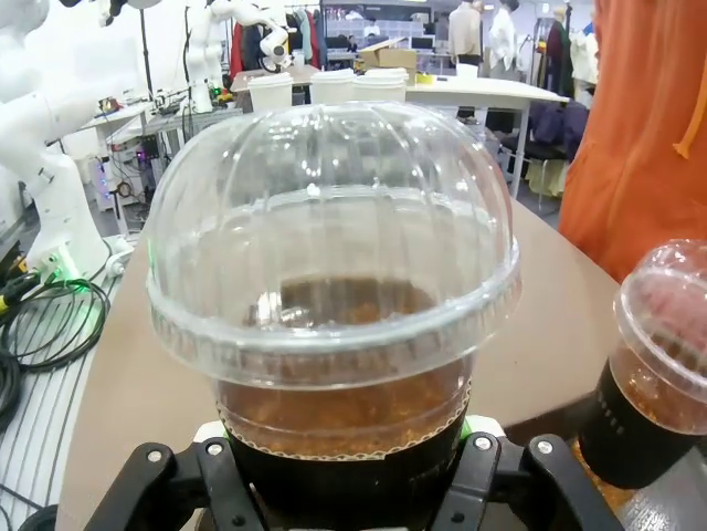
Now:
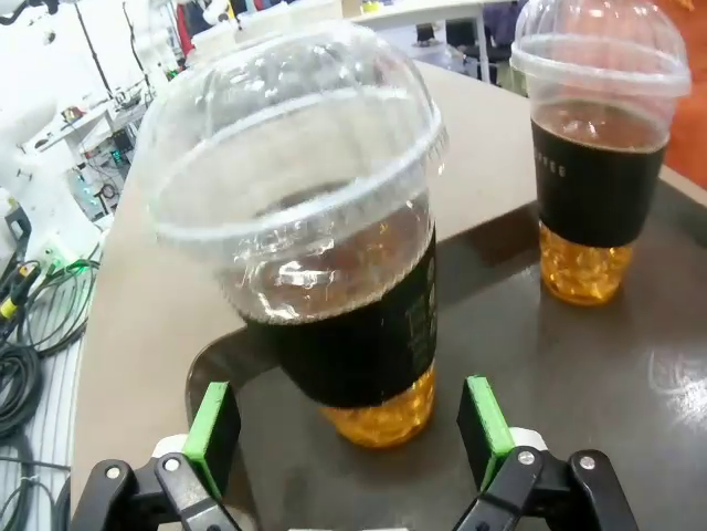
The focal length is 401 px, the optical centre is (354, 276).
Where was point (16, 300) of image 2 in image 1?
[8, 300]
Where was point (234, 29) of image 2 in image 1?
[294, 85]
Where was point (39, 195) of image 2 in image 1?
[56, 199]
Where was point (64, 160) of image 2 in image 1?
[89, 145]
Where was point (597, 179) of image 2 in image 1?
[648, 447]
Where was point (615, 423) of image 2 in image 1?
out of view
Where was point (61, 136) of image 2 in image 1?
[92, 124]
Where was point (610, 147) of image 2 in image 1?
[671, 428]
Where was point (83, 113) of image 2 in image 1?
[120, 107]
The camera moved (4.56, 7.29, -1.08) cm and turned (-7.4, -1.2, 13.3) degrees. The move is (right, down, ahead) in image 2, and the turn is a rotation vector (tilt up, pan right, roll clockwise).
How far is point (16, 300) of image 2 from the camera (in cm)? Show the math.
In image 1: (8, 300)
Lens distortion: too large to triangulate
Depth by eye ≈ 57.1 cm
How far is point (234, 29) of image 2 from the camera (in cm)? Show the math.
In image 1: (294, 85)
Lens distortion: too large to triangulate
Depth by eye ≈ 65.5 cm
